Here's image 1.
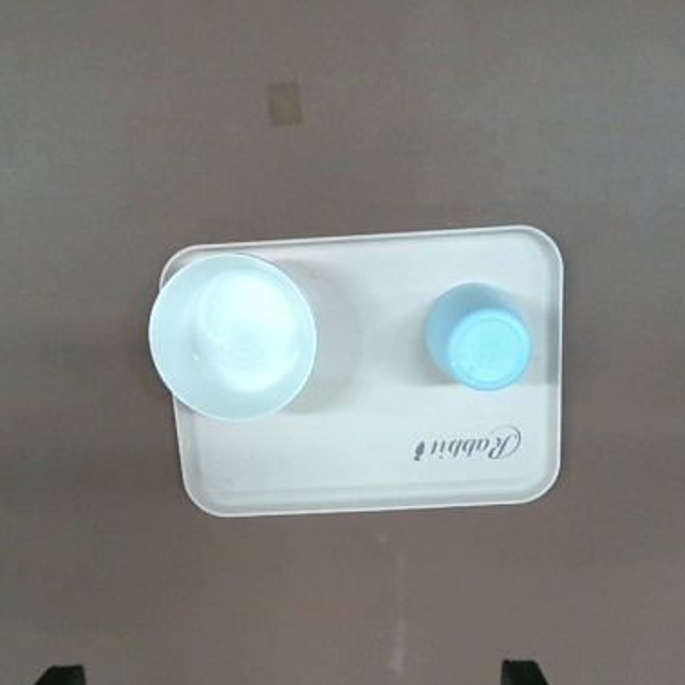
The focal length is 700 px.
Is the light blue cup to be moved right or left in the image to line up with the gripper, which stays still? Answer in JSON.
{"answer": "left"}
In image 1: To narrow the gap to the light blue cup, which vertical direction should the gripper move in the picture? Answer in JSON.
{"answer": "up"}
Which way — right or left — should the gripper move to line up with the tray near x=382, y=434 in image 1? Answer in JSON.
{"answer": "right"}
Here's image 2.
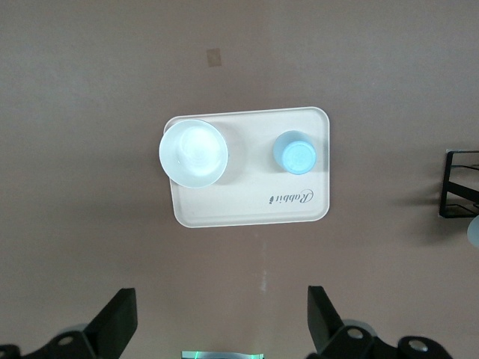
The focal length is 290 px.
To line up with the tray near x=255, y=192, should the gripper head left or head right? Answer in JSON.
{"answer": "right"}
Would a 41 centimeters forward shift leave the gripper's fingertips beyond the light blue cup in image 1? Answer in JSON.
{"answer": true}
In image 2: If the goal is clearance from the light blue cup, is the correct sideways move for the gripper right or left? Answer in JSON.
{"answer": "left"}
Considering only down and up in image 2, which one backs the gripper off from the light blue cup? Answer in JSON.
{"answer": "down"}
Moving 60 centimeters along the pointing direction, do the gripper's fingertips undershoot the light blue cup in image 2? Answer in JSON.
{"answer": false}
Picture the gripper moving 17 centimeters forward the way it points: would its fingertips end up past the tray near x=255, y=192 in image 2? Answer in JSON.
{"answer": false}
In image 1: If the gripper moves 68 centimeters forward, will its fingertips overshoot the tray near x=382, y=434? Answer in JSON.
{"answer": true}
